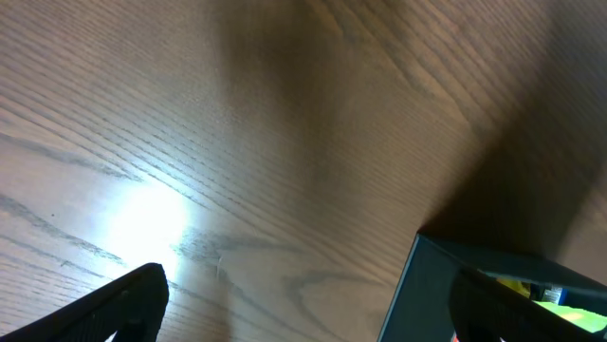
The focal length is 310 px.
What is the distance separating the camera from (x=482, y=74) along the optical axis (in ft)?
0.972

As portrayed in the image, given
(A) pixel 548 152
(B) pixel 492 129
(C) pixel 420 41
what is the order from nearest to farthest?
(C) pixel 420 41 < (B) pixel 492 129 < (A) pixel 548 152

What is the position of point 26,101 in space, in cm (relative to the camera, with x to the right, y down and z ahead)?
(-19.3, -4.9, 21.0)

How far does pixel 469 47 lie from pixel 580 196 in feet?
0.805

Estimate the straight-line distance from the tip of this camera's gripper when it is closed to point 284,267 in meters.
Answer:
0.201

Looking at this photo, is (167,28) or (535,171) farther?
(535,171)

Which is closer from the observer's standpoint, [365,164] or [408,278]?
[365,164]

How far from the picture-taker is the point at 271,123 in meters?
0.255

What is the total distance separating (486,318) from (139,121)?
24.1 cm

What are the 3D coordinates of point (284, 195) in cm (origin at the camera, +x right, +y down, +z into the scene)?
(-1.9, 2.0, 27.2)

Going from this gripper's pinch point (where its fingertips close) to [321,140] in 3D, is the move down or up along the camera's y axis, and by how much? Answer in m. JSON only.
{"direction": "up", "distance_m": 0.062}

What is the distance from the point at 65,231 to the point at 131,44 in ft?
0.492

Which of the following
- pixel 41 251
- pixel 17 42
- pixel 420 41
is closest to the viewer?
pixel 17 42

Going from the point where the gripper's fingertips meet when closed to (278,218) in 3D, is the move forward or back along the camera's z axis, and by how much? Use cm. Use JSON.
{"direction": "forward", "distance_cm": 18.0}

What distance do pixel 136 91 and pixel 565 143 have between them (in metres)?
0.436

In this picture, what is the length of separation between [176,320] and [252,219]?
11.3 centimetres

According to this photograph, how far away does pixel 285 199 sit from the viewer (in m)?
0.273

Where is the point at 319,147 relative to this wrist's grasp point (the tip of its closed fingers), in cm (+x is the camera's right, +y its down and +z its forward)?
(1.3, -5.5, 17.5)

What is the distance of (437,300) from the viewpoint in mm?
271

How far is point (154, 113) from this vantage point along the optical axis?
0.232 meters

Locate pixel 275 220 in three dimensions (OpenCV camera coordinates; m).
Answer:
(-0.027, 0.043, 0.275)

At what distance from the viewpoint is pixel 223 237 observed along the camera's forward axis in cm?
26.6

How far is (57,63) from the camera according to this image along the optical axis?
0.688ft

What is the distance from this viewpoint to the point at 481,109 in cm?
30.5

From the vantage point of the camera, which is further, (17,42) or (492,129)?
(492,129)

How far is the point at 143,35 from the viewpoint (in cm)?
21.9

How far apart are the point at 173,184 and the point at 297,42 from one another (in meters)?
0.151
